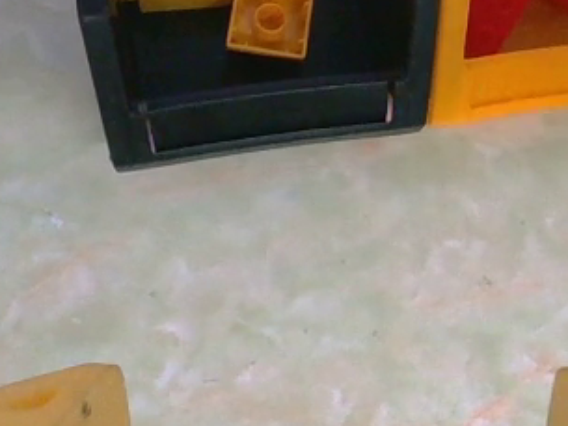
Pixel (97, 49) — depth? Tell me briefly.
Estimated at 0.236 m.

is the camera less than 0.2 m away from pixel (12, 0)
No.

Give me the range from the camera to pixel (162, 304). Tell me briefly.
Depth: 0.295 m.

